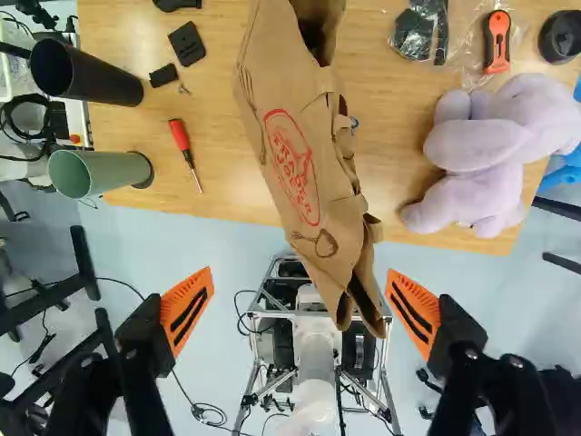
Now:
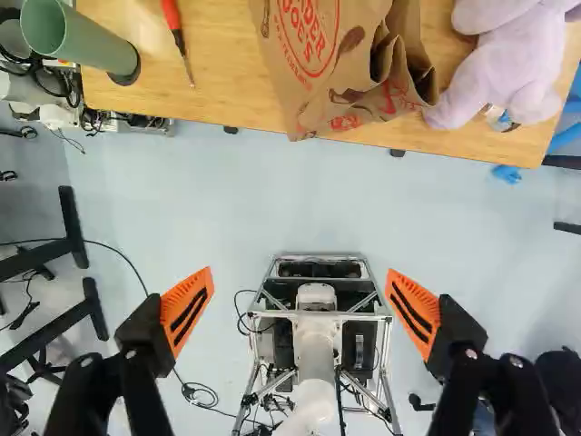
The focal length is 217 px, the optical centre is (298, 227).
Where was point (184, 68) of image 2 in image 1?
[193, 177]
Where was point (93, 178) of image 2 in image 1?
[103, 219]
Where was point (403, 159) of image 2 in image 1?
hidden
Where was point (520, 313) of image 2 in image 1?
[513, 335]
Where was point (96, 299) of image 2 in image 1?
[108, 328]
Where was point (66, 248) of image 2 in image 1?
[80, 284]
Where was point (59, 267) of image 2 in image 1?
[73, 301]
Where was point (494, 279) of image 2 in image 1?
[486, 305]
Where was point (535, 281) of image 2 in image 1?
[526, 305]
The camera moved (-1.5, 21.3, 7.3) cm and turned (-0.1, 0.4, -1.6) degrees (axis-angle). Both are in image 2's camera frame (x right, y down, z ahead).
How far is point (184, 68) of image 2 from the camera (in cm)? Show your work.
In image 1: (193, 177)
Lens distortion: small
Without the rotation = (193, 177) rotated by (0.1, -0.4, 1.6) degrees = (193, 173)
Parallax in y = 173 - 68 = 105 px
Pixels from centre = 173 - 227 = -54 px
Depth = (focal length * move down - pixels from centre * move ahead) / parallax = (217 * 21.3 - (-54) * 7.3) / 105 = (4622.1 - (-394.2)) / 105 = 5016.3 / 105 = 47.8 cm
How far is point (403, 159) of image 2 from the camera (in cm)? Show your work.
In image 1: hidden, so can't triangulate
Depth by eye: about 113.5 cm
